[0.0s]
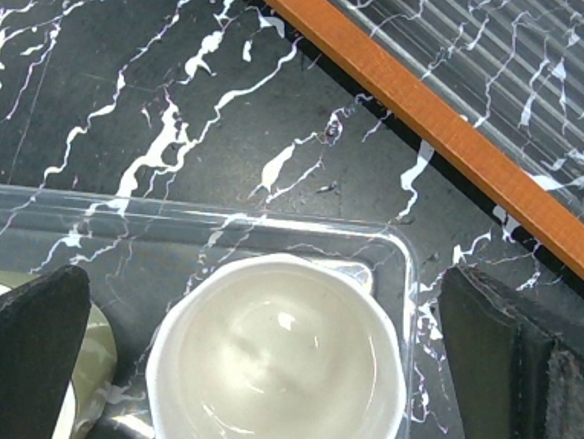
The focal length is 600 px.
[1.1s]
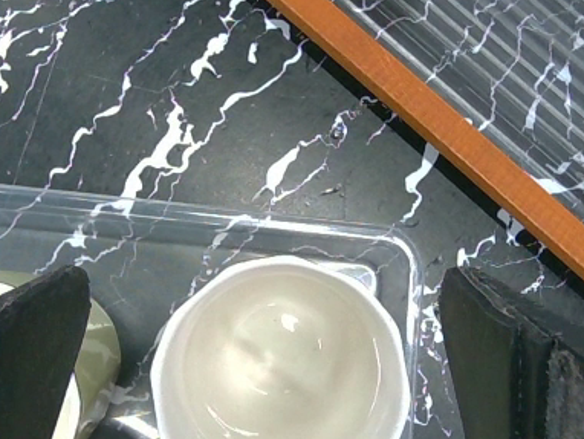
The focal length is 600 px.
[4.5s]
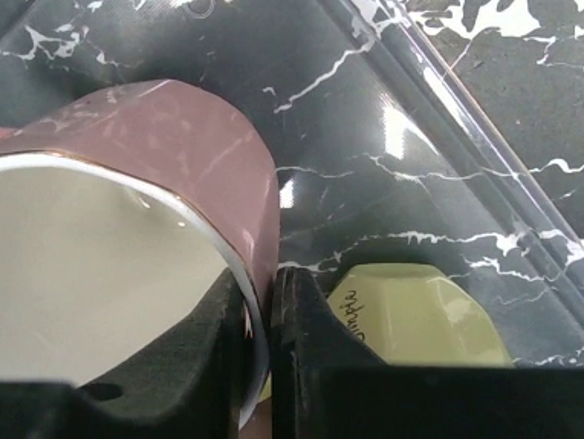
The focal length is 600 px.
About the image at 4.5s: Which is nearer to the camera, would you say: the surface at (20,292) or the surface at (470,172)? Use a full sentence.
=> Of the surface at (470,172) and the surface at (20,292), the one nearer the lens is the surface at (20,292).
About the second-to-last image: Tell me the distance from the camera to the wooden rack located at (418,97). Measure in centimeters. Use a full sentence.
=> As far as I can tell, the wooden rack located at (418,97) is 29.6 centimetres from the camera.
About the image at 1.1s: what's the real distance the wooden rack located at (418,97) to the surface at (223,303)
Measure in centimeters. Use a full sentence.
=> The direct distance between the wooden rack located at (418,97) and the surface at (223,303) works out to 15.4 centimetres.
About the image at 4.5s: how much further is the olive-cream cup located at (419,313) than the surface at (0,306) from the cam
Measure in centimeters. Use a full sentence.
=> The additional distance from the camera to the olive-cream cup located at (419,313), beyond the surface at (0,306), is 4.4 centimetres.
